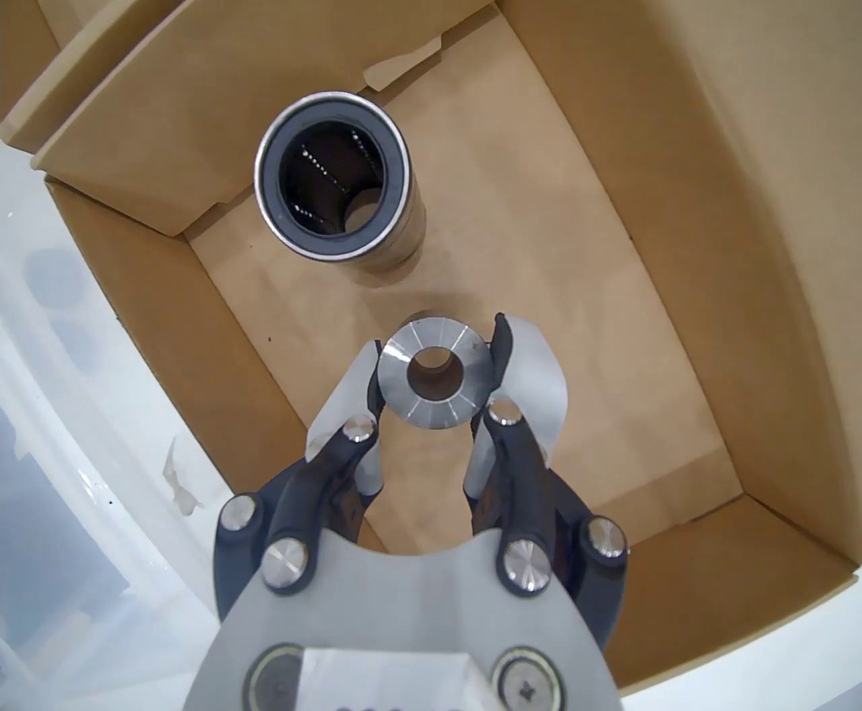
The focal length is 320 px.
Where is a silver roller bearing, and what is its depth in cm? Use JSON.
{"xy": [429, 386], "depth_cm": 12.1}
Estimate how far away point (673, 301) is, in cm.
14.6
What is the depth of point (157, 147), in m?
0.132
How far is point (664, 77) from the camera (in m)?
0.090
